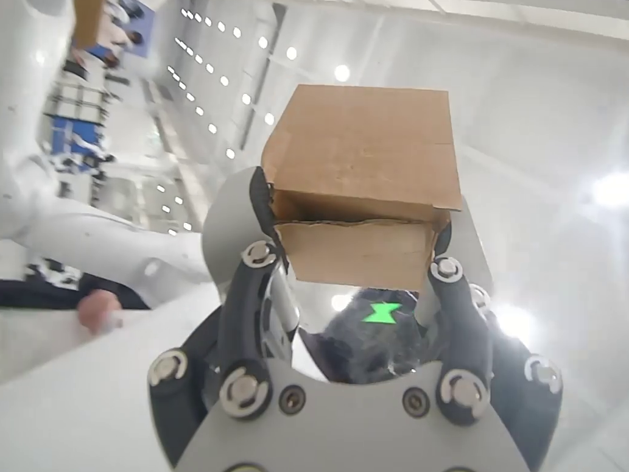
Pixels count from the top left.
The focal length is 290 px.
1. Give your best guess for how wide the cardboard at (361, 172) is.
Maybe 7.1 cm.
2. distance from camera to the cardboard at (361, 172)?
Estimated at 11.4 cm.
